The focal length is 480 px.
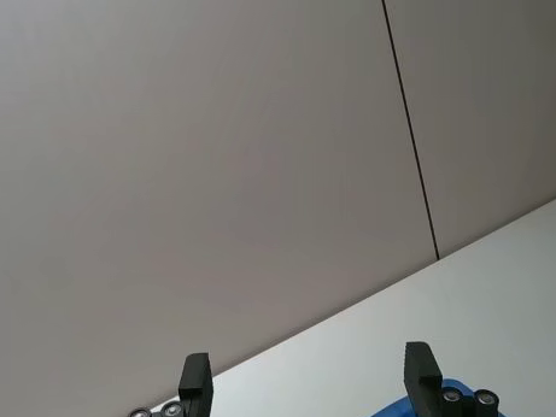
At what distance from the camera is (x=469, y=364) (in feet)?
1.573

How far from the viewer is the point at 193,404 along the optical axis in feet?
0.546

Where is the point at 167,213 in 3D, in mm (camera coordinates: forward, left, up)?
(523, 122, -6)

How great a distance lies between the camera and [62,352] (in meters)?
0.506

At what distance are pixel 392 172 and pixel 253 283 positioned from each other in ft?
0.763

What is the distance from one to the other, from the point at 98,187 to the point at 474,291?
0.460 m

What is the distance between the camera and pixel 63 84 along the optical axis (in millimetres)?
462

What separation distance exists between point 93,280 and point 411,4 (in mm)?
502

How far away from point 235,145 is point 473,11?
0.375 meters

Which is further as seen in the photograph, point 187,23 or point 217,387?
point 217,387

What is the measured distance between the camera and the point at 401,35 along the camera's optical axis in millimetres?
596

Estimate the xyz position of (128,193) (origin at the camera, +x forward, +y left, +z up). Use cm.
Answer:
(50.3, 15.8, 1.6)

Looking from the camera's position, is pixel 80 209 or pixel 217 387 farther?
pixel 217 387

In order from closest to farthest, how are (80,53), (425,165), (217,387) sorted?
1. (80,53)
2. (217,387)
3. (425,165)

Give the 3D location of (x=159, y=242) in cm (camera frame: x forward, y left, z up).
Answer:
(52.5, 13.0, -3.8)

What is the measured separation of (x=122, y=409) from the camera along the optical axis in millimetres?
542

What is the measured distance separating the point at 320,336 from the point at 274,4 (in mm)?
396

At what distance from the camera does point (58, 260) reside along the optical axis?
0.489 metres

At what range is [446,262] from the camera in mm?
669

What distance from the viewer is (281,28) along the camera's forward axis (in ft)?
1.755

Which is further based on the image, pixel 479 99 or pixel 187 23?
pixel 479 99

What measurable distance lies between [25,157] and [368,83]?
0.394 m

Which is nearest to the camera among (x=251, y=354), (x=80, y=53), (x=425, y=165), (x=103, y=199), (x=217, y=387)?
(x=80, y=53)
